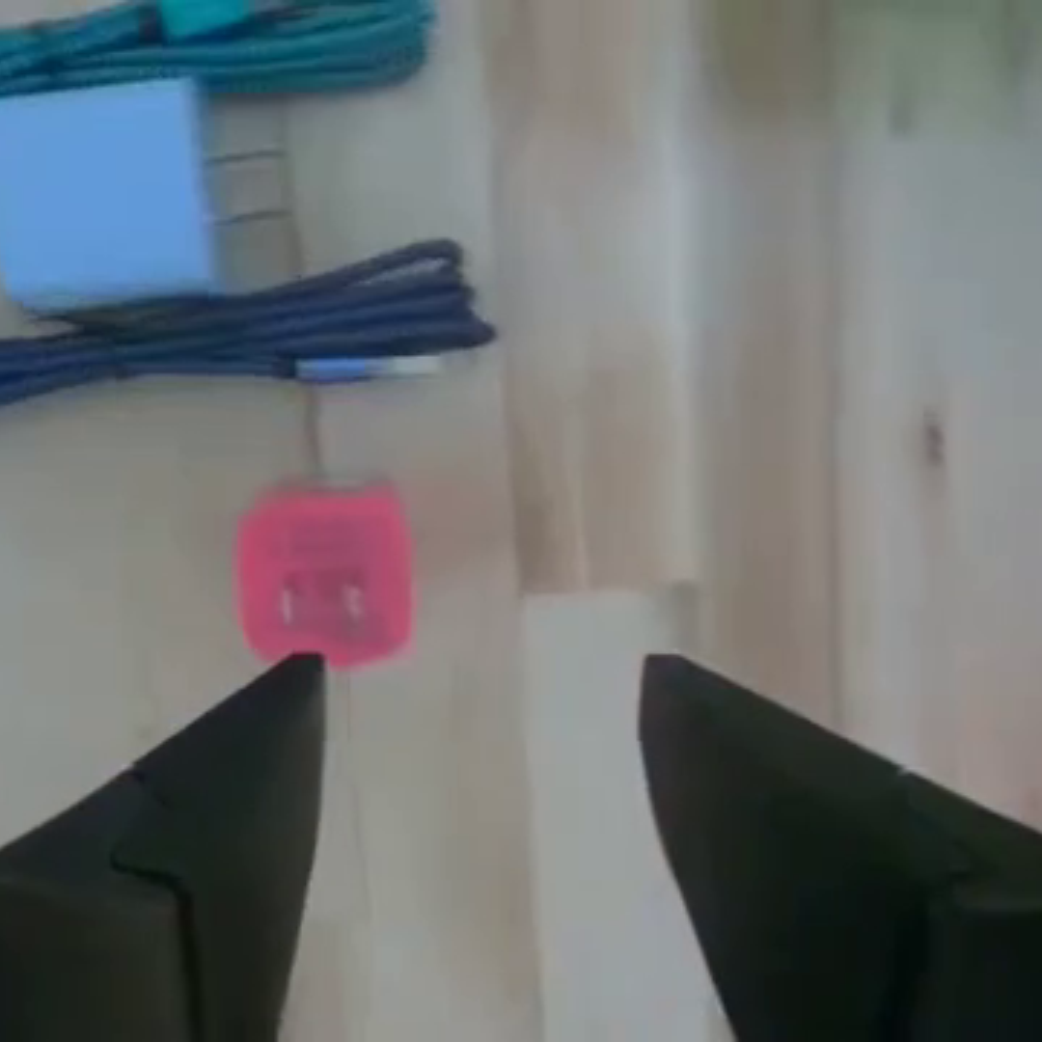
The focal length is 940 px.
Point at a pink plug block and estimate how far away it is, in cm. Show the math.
Pixel: (322, 568)
Edge pixels: (235, 575), (412, 575)
Span in the image = 412 - 235 = 177 px
Actual span ≈ 3.5 cm
Distance from the camera = focal length × actual span / span in the image = 940 × 3.5 / 177 = 18.6 cm
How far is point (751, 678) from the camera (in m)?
0.233
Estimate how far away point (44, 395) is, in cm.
21.7
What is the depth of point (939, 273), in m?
0.217
